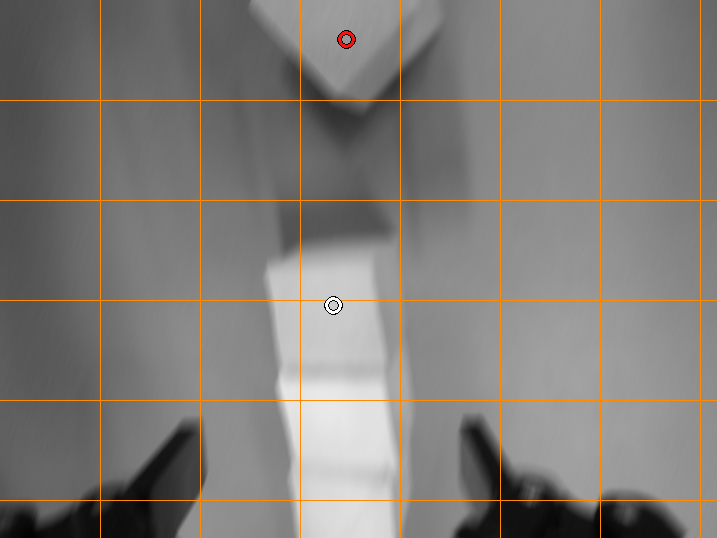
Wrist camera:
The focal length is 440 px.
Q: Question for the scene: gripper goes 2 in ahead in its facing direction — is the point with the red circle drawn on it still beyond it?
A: No.
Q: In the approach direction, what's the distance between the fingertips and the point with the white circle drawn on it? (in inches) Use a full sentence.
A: Measured along the approach axis, the fingertips are short of the point with the white circle drawn on it by 2.2 in.
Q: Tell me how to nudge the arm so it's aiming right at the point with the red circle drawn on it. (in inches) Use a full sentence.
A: To face the point with the red circle drawn on it head-on, the hand should translate 0.2 in to the right and 6.1 in up.
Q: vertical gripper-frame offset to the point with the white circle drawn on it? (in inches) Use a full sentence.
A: In the eye-in-hand camera, the up/down gap between the gripper's aim and the point with the white circle drawn on it is 1.4 in up.
